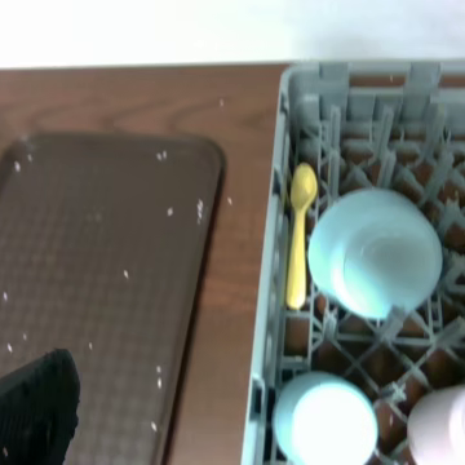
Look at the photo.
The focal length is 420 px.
### How far do the arm's fingertips sit from the large dark brown serving tray at (60, 284)? Reply in plain English.
Distance from the fingertips to the large dark brown serving tray at (60, 284): 0.448 m.

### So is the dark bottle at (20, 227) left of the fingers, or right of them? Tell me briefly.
The camera can't see the dark bottle from here.

### Find a grey rack and give the pixel.
(408, 89)

### Where is the white bowl at (375, 252) left-right relative to the gripper fingers, and how far? Use a full sentence.
The left-right offset of the white bowl at (375, 252) with respect to the end effector is 0.080 m to the right.

